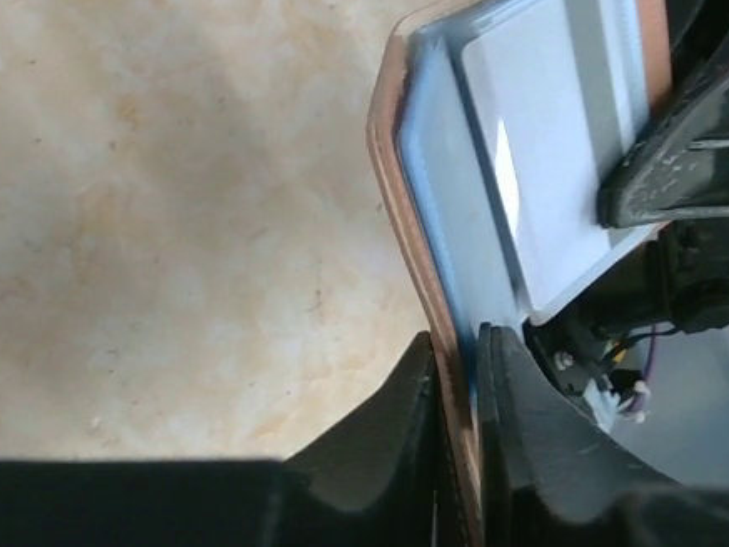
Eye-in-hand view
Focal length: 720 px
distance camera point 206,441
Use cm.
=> 30.1 centimeters.
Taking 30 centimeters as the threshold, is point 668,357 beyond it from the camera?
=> Yep.
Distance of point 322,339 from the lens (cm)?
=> 35.7 centimeters.
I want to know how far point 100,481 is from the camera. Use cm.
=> 3.7 centimeters.
